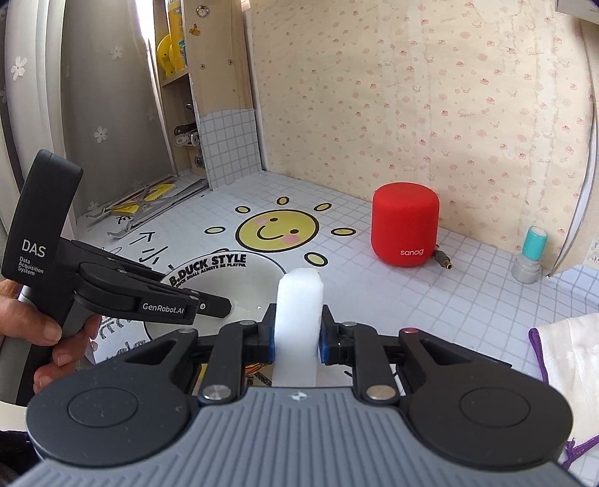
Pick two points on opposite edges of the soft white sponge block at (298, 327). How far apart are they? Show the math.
Real size ≈ 1.7 cm
Endpoints: (274, 326), (320, 329)
Apparent size = √((320 - 274)² + (329 - 326)²) = 46 px
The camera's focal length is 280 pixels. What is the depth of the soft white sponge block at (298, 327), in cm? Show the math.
Depth = focal length × real size / apparent size = 280 × 1.7 / 46 = 10.3 cm
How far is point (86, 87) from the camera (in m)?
0.402
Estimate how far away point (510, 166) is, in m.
0.256
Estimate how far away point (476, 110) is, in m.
0.257
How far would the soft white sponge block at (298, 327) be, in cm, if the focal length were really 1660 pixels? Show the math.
Depth = focal length × real size / apparent size = 1660 × 1.7 / 46 = 61.3 cm
